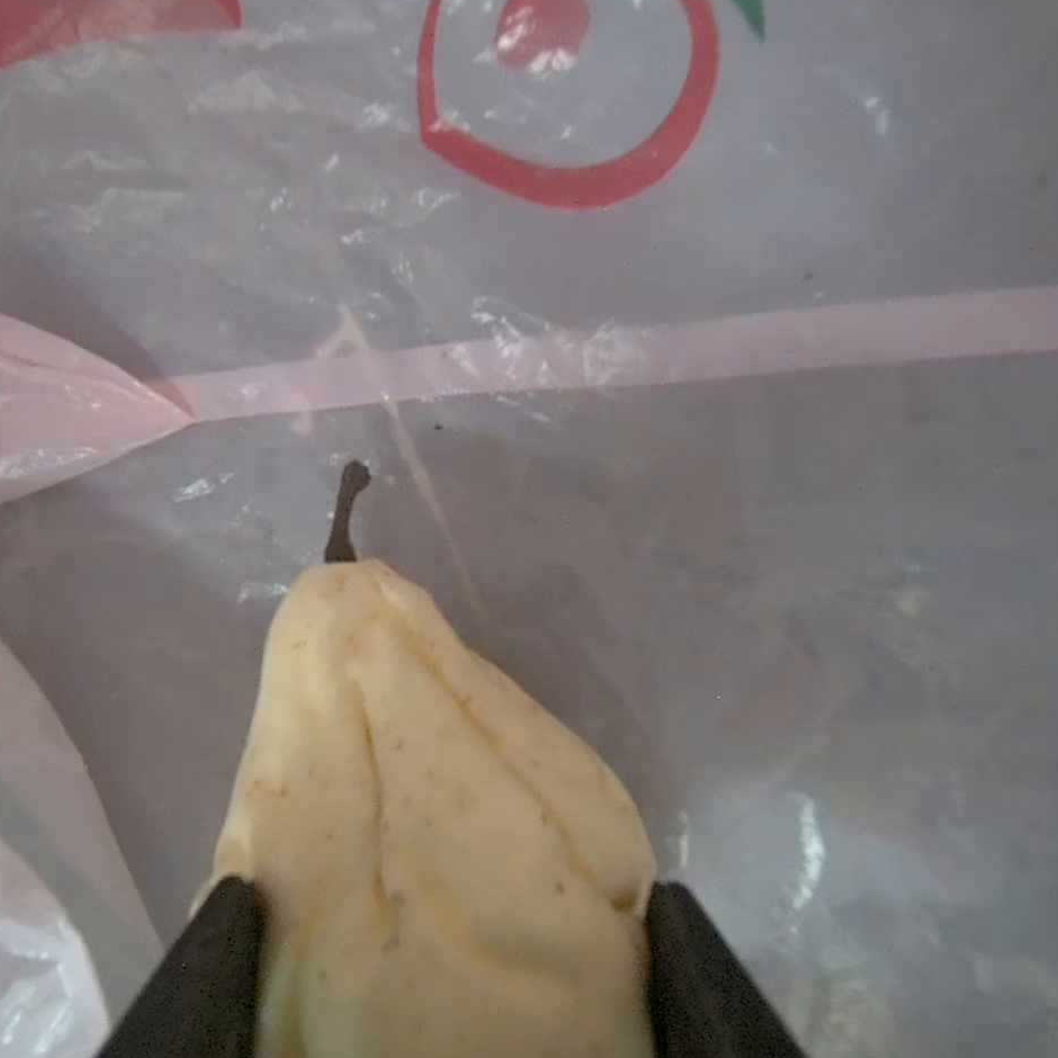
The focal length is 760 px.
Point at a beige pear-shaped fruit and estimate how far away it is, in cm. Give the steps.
Position in the image: (435, 833)
Endpoints: (215, 858), (652, 858)
Apparent span = 652 - 215 = 437 px
Physical span ~ 5.1 cm
Distance from the camera = focal length * physical span / apparent span = 760 * 5.1 / 437 = 8.9 cm
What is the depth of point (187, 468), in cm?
14.7
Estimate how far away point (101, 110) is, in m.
0.14
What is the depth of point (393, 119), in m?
0.14
